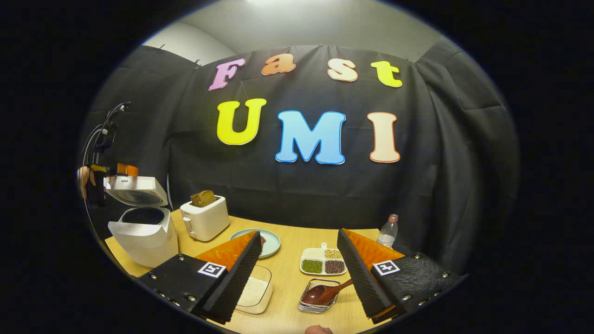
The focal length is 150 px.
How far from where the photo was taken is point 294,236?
58.8cm

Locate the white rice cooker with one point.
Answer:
(144,236)

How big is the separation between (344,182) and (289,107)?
0.511 m

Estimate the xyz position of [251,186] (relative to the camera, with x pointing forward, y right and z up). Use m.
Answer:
(0.765, -0.248, -0.104)

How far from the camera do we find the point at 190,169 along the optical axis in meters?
0.819

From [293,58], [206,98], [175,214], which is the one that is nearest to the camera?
[175,214]

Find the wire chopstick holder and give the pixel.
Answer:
(315, 308)

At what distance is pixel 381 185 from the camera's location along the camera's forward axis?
0.647m

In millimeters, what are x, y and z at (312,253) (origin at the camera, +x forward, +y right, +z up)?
(451, 52, -338)

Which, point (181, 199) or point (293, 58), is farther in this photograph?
point (181, 199)

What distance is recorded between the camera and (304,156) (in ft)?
2.322

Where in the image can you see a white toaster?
[203, 220]

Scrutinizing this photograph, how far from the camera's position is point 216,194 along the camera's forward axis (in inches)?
31.79

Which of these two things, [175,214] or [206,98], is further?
[206,98]

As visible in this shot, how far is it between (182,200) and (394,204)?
1384mm

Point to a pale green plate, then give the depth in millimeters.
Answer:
(269, 240), 522 millimeters

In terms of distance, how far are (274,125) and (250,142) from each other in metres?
0.163

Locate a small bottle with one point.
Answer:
(388,232)

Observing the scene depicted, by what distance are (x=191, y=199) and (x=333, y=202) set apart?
0.644 metres

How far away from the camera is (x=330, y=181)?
69.3 cm

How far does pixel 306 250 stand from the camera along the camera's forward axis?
1.530 feet

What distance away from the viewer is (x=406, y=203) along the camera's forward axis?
1.968 feet
